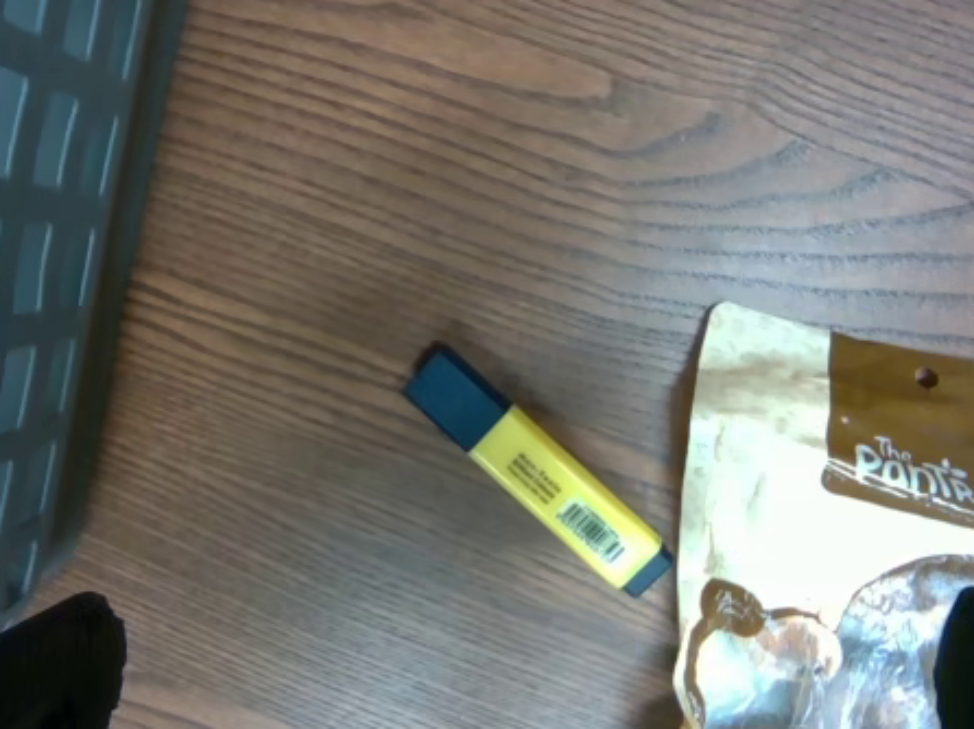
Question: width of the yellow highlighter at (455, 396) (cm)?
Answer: Approximately 2.4 cm

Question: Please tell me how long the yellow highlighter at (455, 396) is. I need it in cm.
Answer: Approximately 11.5 cm

